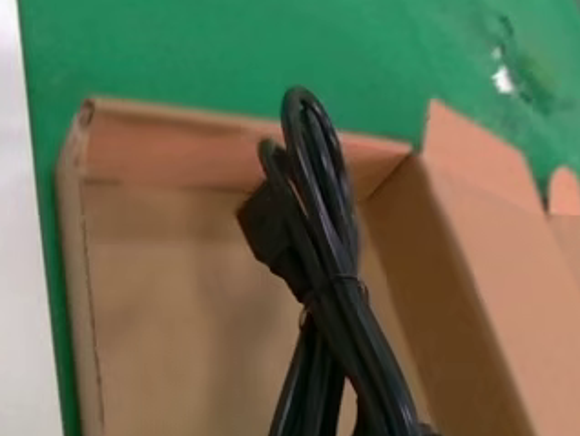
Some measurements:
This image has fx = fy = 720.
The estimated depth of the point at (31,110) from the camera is 333mm.
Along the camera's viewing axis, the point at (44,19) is 364mm out.
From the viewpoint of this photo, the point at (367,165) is 380mm away.
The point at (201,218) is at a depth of 351mm.
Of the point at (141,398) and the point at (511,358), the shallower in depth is the point at (141,398).
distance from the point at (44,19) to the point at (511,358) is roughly 284mm
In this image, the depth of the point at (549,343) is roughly 383mm.
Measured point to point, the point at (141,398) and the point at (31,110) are 140mm apart.
